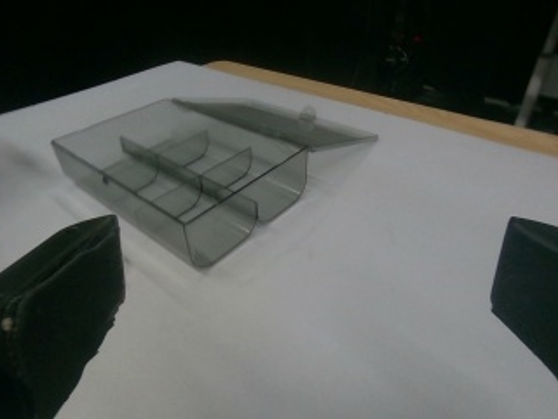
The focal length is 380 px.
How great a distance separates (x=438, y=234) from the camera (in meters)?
0.272

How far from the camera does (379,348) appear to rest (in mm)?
200

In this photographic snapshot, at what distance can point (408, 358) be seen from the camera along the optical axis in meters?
0.195

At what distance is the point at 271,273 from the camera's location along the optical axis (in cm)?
24.6

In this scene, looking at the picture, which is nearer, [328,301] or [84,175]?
[328,301]

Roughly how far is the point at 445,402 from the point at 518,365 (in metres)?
0.046

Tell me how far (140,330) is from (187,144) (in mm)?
224

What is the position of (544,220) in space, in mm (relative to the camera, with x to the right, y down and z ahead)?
(194, 8, 281)

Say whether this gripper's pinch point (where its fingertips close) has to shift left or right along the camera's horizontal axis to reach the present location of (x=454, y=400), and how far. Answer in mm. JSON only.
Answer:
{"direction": "right", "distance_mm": 76}

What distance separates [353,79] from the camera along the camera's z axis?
1.528 metres

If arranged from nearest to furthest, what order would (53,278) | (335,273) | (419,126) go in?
(53,278) → (335,273) → (419,126)

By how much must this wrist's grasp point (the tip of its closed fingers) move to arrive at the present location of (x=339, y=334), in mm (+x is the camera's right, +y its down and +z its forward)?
(27, 62, 96)

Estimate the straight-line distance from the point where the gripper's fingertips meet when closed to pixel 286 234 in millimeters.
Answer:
165

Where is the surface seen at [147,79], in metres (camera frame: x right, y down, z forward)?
(-0.204, -0.202, 0.580)

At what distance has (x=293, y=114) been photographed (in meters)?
0.451

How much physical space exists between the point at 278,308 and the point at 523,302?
0.521 ft

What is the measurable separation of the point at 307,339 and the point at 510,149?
0.295 metres

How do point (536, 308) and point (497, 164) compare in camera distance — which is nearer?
point (536, 308)

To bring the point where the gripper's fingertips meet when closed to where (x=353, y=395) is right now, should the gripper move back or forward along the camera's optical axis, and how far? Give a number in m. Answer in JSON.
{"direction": "forward", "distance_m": 0.068}

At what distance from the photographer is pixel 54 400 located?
0.060 meters

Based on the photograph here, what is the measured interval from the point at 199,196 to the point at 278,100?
9.17 inches

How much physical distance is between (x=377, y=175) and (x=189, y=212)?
0.167 meters

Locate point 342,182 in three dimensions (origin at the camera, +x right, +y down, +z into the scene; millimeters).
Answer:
(55, -24, 332)

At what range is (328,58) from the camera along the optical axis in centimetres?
152.8

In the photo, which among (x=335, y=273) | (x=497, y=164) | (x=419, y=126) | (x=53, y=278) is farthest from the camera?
(x=419, y=126)

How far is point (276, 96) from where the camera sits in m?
0.502

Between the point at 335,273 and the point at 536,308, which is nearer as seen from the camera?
the point at 536,308
